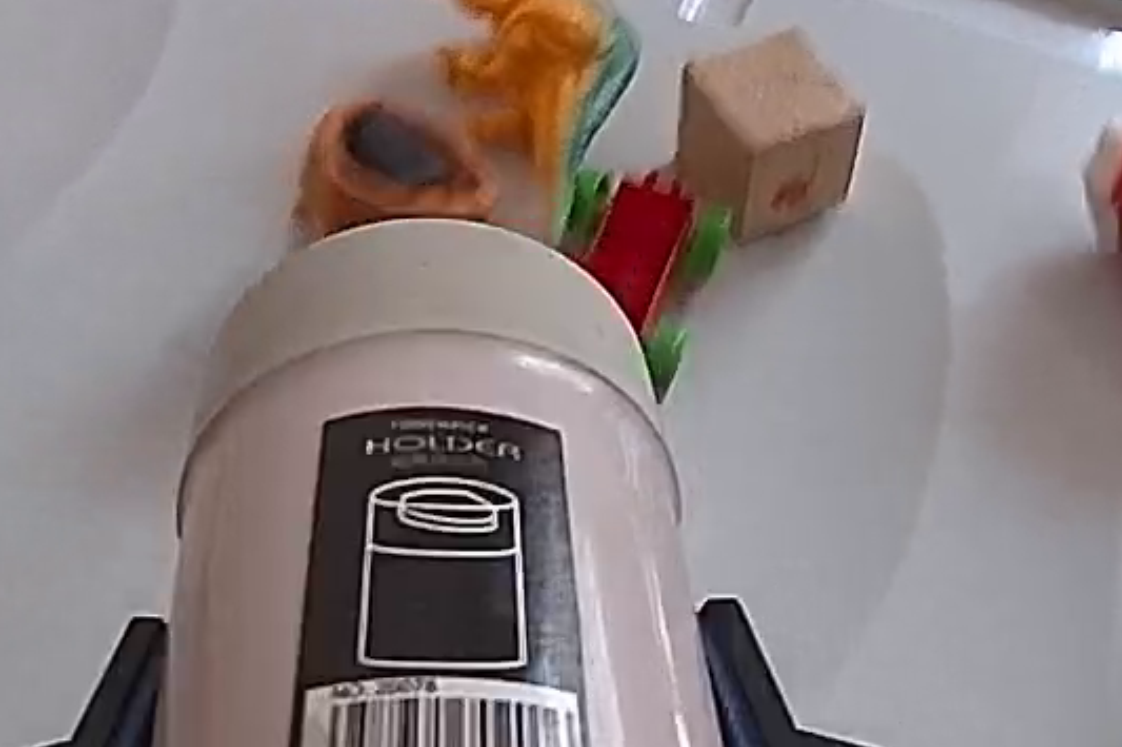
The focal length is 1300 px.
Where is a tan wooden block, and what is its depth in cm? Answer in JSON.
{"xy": [769, 120], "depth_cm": 30.6}
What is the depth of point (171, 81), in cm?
37.4
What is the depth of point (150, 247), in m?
0.33
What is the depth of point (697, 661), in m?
0.10
